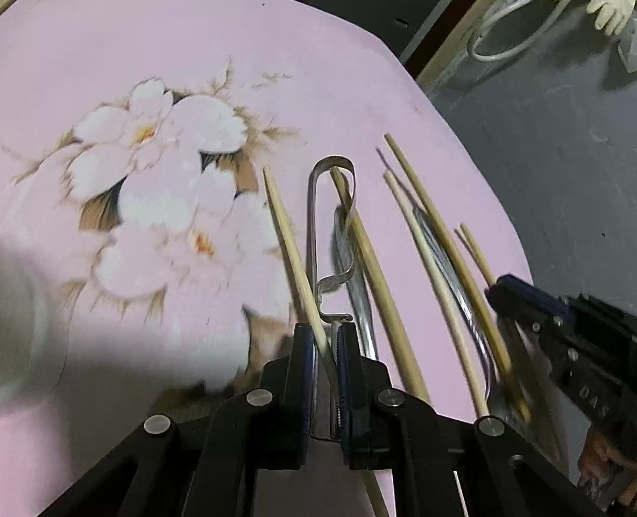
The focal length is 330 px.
| lens-to-point at (552, 207) distance | 66.6 centimeters |
| distance camera to the point at (85, 424) | 8.2 centimeters |
| greater camera distance (the point at (361, 387), the point at (174, 308)) | the point at (174, 308) |
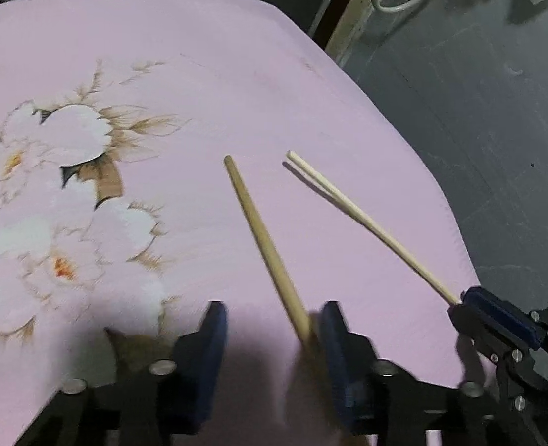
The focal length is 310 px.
| lens-to-point at (266, 445) distance | 9.7 centimeters |
| distance camera to the point at (76, 181) | 12.5 centimeters |
| greater camera distance (the point at (139, 208), the point at (488, 80)) | the point at (488, 80) |
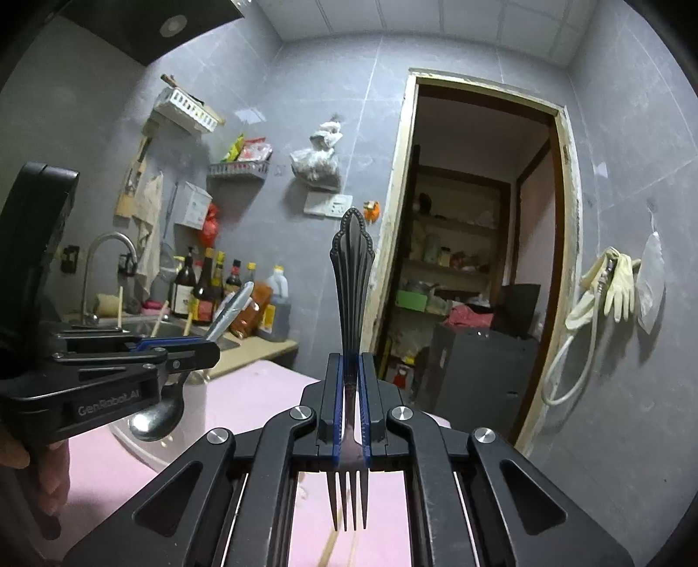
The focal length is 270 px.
| lens-to-point at (419, 290) distance | 203.1 centimeters |
| distance camera to the point at (541, 204) | 127.9 centimeters |
| greater camera distance (the point at (369, 510), the point at (548, 405)) | the point at (548, 405) |
